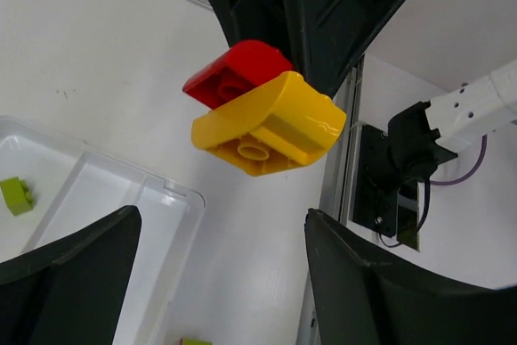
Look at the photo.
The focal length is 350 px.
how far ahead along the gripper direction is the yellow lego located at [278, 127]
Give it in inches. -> ~0.4 in.
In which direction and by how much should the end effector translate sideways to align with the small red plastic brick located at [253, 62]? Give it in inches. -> 0.5 in right.
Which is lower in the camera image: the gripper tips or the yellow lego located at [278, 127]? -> The gripper tips.
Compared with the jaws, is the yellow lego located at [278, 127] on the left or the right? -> Right.
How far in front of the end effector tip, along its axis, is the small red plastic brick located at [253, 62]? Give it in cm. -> ~3.6 cm.
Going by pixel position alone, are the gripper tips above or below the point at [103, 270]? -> Above.
